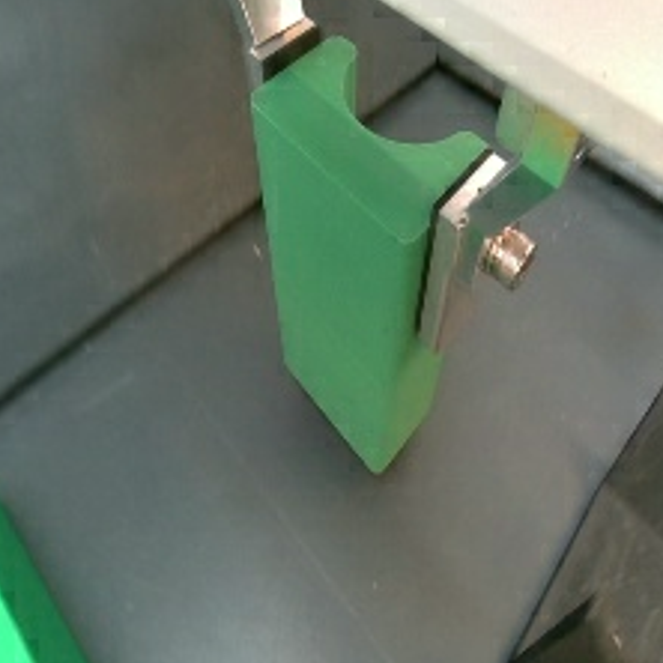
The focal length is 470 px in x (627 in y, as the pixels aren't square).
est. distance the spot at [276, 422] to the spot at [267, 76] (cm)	11.8
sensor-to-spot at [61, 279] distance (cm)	22.5
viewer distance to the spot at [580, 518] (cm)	19.2
